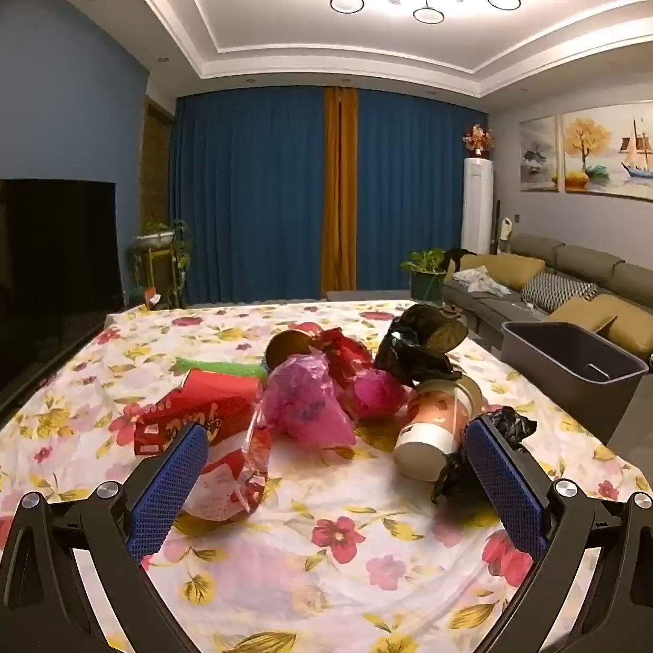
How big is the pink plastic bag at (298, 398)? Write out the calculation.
Real size: about 9.0 cm
Opposite edges: (284, 361), (318, 447)
Apparent size = sqrt((318 - 284)^2 + (447 - 361)^2) = 92 px
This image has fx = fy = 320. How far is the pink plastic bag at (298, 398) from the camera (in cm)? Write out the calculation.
Depth = focal length * real size / apparent size = 320 * 9.0 / 92 = 31.3 cm
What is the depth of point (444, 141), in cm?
306.6
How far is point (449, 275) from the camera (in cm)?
283.8
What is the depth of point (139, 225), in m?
2.185
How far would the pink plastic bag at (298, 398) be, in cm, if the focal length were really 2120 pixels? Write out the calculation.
Depth = focal length * real size / apparent size = 2120 * 9.0 / 92 = 207.4 cm
